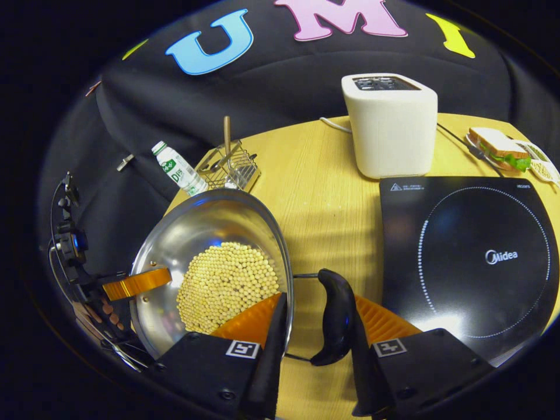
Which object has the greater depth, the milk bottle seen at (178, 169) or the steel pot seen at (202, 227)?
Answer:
the milk bottle
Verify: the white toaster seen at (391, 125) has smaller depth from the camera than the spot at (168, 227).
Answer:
yes
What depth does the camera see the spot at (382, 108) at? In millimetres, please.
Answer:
171 mm
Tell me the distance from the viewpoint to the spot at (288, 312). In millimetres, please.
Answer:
109 mm
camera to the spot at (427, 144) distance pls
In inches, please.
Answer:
7.6 in
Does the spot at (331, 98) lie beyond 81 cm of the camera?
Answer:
no
